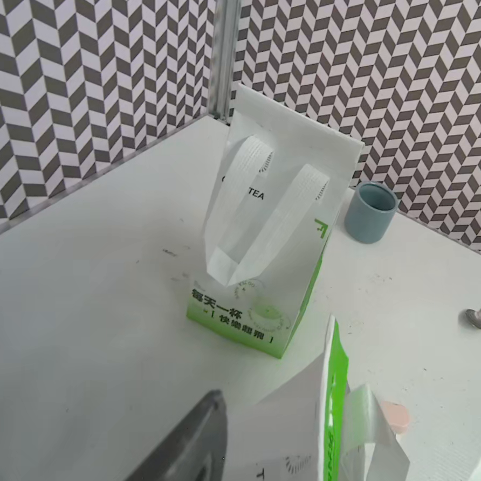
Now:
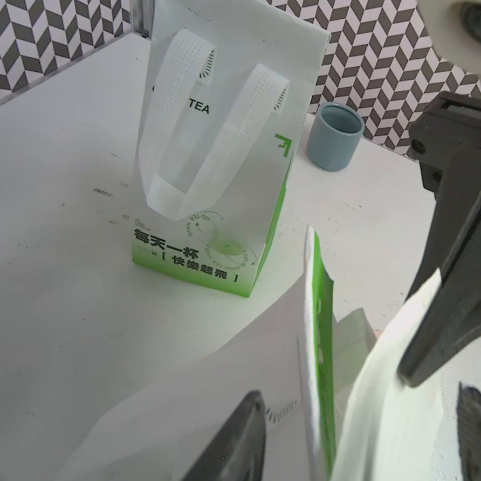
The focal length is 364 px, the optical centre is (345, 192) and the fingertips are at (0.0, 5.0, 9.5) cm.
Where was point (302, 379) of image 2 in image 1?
[315, 438]
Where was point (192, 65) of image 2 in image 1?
[254, 163]
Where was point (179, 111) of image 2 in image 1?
[241, 197]
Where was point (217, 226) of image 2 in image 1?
[260, 293]
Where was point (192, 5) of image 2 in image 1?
[259, 120]
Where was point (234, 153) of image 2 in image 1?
[280, 234]
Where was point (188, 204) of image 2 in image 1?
[239, 272]
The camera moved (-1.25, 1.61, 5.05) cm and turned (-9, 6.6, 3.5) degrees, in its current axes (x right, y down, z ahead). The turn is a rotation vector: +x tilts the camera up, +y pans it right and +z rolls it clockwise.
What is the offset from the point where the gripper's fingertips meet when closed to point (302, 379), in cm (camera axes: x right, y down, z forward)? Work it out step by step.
In image 1: (315, 438)
Lens distortion: small, but non-square pixels can throw off triangulation
Depth ≈ 11.6 cm
Right of the camera ≈ -1.4 cm
Down from the camera ≈ 5.6 cm
Offset = (right, down, depth) - fingertips = (-1.4, 5.6, 11.6) - (0.0, 5.0, 9.5) = (-1.4, 0.6, 2.1) cm
Would the fingertips close on that exact spot? no
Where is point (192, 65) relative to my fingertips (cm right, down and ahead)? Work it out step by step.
In image 1: (254, 163)
Lens distortion: small, but non-square pixels can throw off triangulation
Depth ≈ 25.6 cm
Right of the camera ≈ -10.9 cm
Down from the camera ≈ -8.4 cm
Offset = (right, down, depth) - fingertips = (-10.9, -8.4, 25.6) - (0.0, 5.0, 9.5) = (-10.9, -13.4, 16.1) cm
Would the fingertips close on that exact spot? no
